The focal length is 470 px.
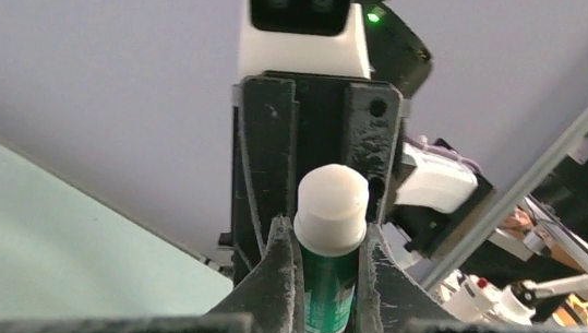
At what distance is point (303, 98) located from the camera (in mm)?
200

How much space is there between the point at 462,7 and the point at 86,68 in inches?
25.09

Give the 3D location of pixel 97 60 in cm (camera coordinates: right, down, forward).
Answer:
(-33.0, -18.0, 83.8)

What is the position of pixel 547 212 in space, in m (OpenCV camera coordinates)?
(0.554, 0.100, 0.971)

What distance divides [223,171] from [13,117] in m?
0.384

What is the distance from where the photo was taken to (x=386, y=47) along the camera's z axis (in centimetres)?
26.5

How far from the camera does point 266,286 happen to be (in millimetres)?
93

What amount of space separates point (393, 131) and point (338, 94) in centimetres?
2.8

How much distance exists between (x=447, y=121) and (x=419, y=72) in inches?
22.01

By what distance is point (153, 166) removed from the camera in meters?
0.898

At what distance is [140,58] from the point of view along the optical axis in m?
0.827

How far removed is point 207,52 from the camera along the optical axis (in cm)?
80.8

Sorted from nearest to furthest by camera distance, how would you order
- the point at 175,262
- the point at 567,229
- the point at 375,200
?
1. the point at 375,200
2. the point at 175,262
3. the point at 567,229

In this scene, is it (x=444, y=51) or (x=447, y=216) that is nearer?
(x=447, y=216)

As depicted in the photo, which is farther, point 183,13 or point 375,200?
point 183,13

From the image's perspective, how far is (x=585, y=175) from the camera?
869 mm

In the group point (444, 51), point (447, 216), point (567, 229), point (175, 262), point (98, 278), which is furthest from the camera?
point (567, 229)

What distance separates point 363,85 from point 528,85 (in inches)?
26.82

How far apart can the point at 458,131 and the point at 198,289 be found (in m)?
0.520

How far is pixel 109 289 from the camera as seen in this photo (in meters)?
0.697

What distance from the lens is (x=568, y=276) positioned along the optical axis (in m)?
1.075

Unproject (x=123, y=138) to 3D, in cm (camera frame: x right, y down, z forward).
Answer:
(-30.4, -5.1, 88.5)

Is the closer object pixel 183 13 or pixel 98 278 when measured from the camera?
pixel 98 278
